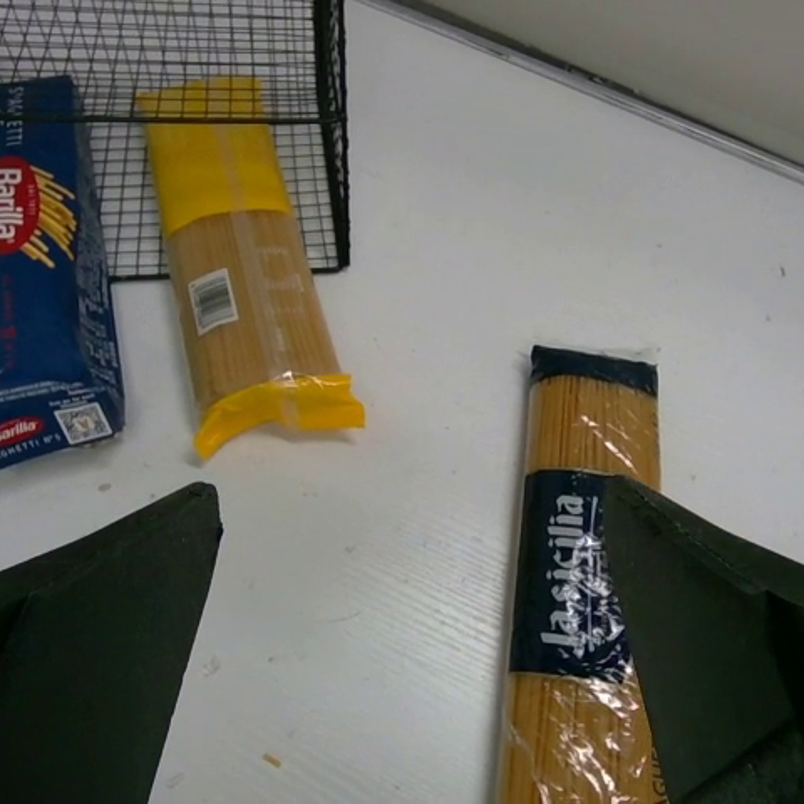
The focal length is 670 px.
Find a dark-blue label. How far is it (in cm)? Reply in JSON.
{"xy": [566, 612], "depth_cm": 30.6}
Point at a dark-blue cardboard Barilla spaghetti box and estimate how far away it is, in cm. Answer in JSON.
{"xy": [41, 339], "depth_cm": 31.3}
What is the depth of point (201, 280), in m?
0.372
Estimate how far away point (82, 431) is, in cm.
31.8
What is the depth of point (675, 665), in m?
0.106
